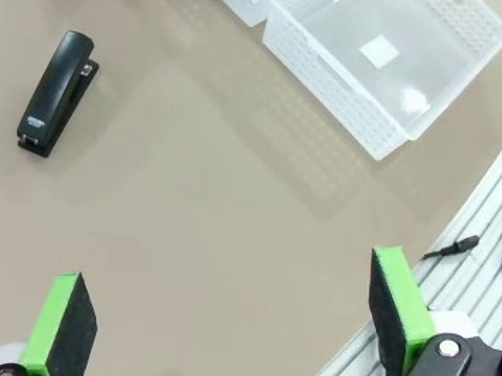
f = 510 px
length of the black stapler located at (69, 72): 121 millimetres
